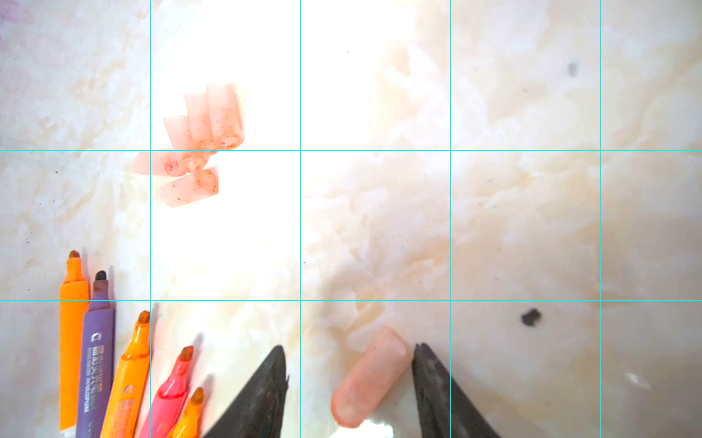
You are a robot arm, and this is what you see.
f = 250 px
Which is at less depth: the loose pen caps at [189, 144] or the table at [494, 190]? the table
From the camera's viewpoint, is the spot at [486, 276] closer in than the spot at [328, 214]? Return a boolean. true
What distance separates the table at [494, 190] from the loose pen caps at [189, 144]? 0.17 metres
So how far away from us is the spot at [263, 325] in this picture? 0.13 metres
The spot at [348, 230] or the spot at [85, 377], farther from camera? the spot at [85, 377]
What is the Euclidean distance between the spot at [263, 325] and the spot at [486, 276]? 0.11 metres
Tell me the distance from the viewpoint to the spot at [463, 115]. 0.10 metres
